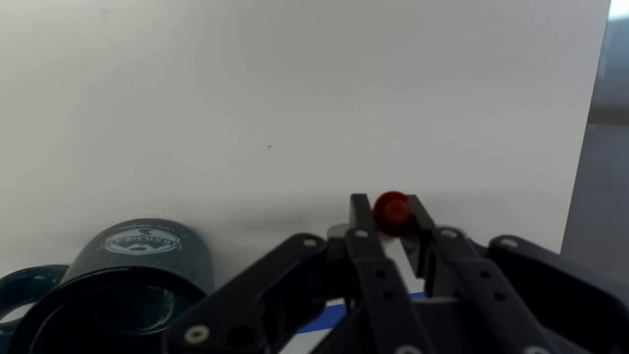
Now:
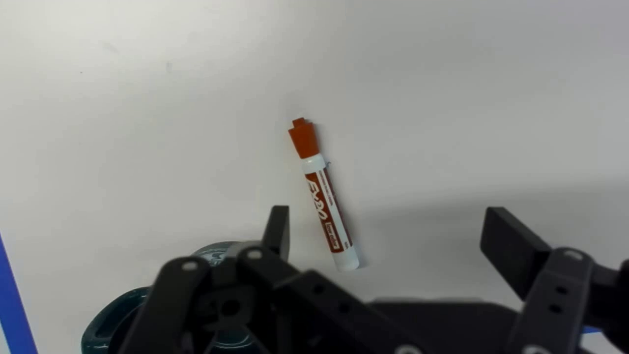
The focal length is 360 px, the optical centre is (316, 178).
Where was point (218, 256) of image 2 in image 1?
[149, 234]
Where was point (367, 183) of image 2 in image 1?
[303, 173]
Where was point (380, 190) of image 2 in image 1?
[313, 181]
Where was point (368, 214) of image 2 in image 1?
[300, 202]
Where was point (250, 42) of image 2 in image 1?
[209, 14]
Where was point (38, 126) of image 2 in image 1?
out of view
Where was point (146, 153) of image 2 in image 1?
[63, 111]
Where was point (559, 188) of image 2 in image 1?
[449, 194]
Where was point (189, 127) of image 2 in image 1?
[125, 89]
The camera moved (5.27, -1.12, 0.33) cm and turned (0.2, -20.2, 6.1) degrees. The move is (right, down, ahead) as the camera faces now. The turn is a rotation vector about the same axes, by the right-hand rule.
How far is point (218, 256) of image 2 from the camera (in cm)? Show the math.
Same point in image 1: (149, 234)
Lens distortion: small
With the camera's turn undone = (149, 234) rotated by (-0.2, 20.2, -6.1) degrees = (292, 240)
Disparity in x = 292 - 218 = 74 px
Pixels from centre = 292 - 316 = -24 px
Depth = (focal length * move right - pixels from centre * move ahead) / disparity = (360 * 5.27 - (-24) * 0.33) / 74 = (1897.2 - (-7.92)) / 74 = 1905.12 / 74 = 25.7 cm
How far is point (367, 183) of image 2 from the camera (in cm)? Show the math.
Same point in image 1: (303, 173)
Lens distortion: small
With the camera's turn undone = (303, 173) rotated by (-0.2, 20.2, -6.1) degrees = (433, 168)
Disparity in x = 433 - 367 = 66 px
Pixels from centre = 433 - 316 = 117 px
Depth = (focal length * move right - pixels from centre * move ahead) / disparity = (360 * 5.27 - 117 * 0.33) / 66 = (1897.2 - 38.61) / 66 = 1858.59 / 66 = 28.2 cm
